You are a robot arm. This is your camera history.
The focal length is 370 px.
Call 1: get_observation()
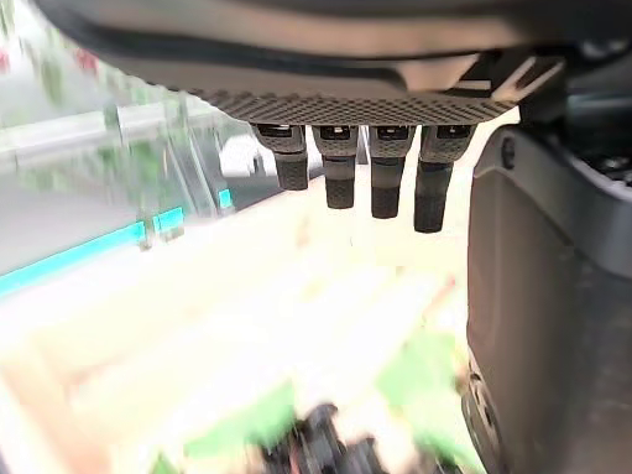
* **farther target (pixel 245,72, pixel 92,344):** Pixel 92,344.
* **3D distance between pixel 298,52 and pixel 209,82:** 1.8 cm.
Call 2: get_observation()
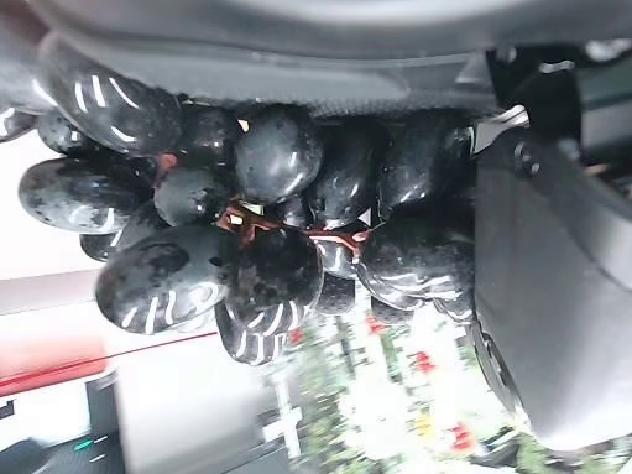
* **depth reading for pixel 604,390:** 5.5 cm.
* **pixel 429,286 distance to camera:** 8.3 cm.
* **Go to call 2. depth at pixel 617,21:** 4.5 cm.
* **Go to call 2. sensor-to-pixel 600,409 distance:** 5.8 cm.
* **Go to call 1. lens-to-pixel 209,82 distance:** 6.5 cm.
